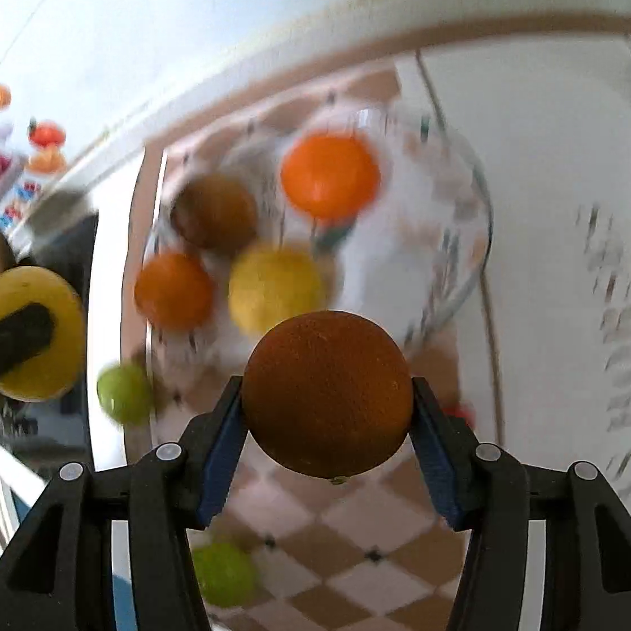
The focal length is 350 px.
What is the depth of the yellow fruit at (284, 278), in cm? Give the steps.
Real span ≈ 5.4 cm
Endpoints: (228, 303), (315, 265)
Span in the image = √((315 - 228)² + (303 - 265)²) = 95 px
Distance = focal length · real span / span in the image = 350 · 5.4 / 95 = 19.9 cm
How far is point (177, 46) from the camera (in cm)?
25.1
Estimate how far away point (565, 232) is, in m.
0.179
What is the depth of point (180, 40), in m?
0.245
